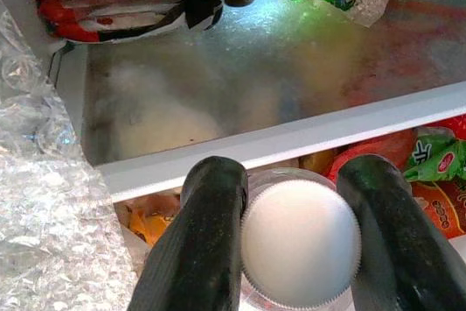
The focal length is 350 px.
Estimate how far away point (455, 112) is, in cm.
30.1
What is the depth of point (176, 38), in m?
0.411
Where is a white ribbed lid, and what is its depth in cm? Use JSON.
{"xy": [300, 236], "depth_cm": 7.9}
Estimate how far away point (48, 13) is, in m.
0.356
